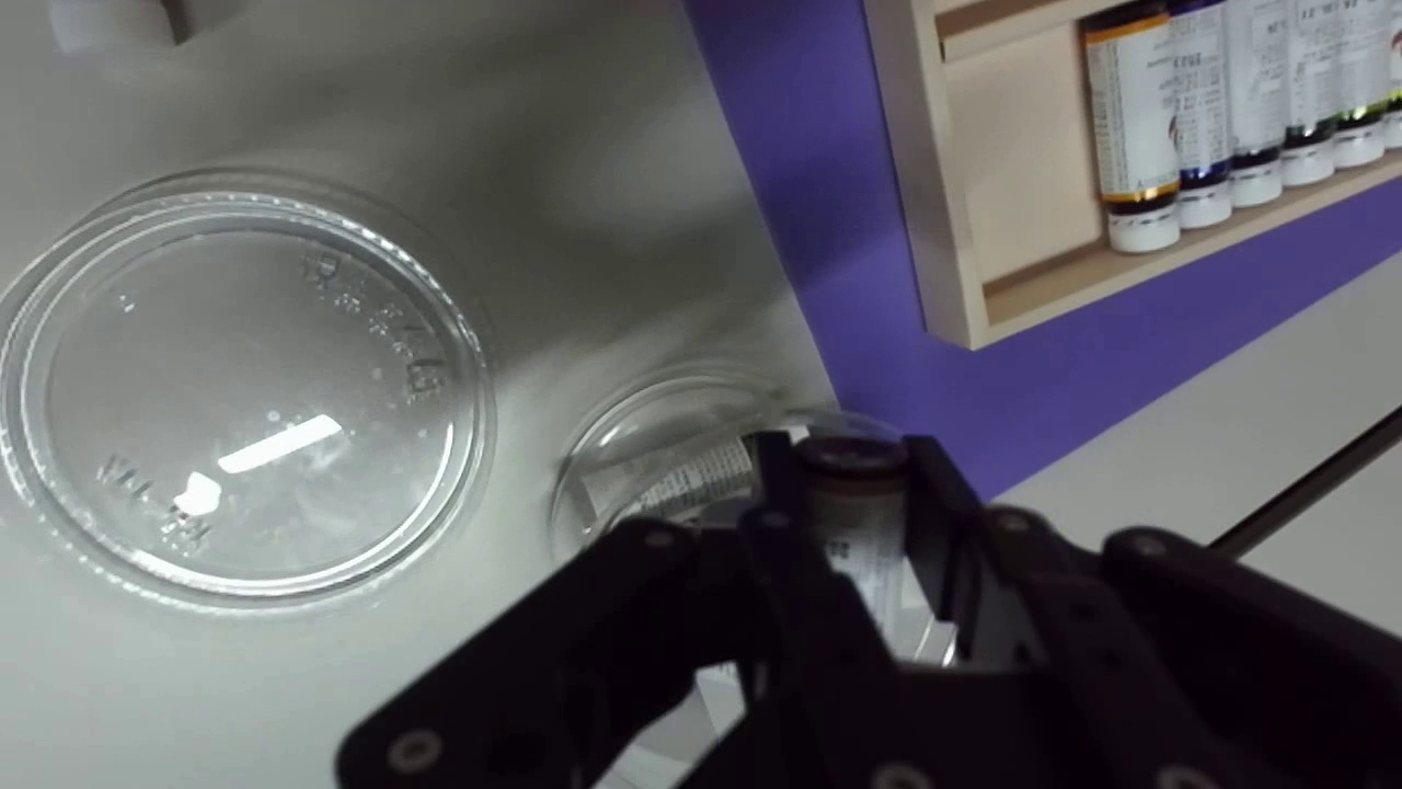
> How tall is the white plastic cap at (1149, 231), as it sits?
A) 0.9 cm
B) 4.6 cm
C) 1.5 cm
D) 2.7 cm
D
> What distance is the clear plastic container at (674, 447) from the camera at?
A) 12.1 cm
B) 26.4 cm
B
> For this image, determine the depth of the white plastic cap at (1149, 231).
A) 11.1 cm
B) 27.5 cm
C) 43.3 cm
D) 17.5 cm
B
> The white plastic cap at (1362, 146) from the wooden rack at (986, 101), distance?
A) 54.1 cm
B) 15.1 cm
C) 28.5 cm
B
